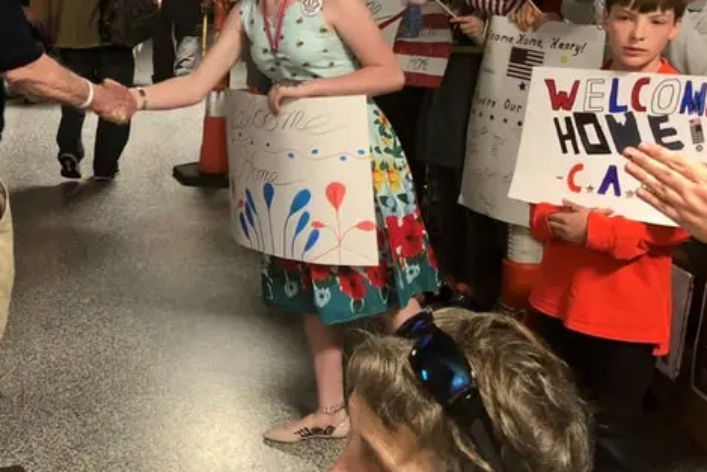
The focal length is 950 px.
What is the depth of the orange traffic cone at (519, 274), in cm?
333.8
